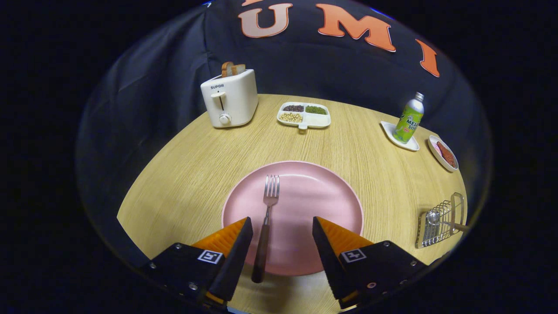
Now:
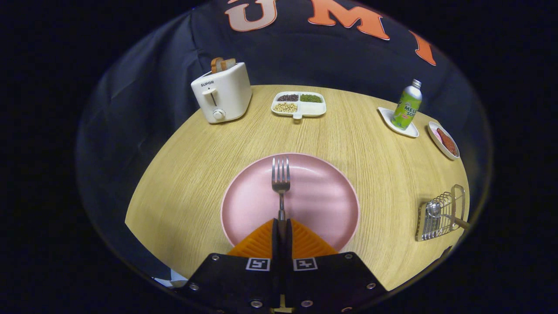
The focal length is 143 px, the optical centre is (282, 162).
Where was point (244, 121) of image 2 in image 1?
[249, 128]
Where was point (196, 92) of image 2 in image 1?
[205, 94]
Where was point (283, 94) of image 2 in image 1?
[288, 104]
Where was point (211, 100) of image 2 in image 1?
[219, 103]
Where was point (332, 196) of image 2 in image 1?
[336, 203]
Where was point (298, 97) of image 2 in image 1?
[303, 108]
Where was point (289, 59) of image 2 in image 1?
[296, 70]
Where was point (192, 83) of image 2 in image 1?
[202, 85]
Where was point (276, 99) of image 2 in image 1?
[282, 109]
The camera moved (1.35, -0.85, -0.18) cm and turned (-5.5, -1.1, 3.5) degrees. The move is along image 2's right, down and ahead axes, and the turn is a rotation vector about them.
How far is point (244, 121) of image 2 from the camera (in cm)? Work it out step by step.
Same point in image 1: (249, 128)
Lens distortion: too large to triangulate
Depth ≈ 37.9 cm
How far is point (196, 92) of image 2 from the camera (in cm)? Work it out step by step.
Same point in image 1: (205, 94)
Lens distortion: too large to triangulate
Depth ≈ 27.5 cm
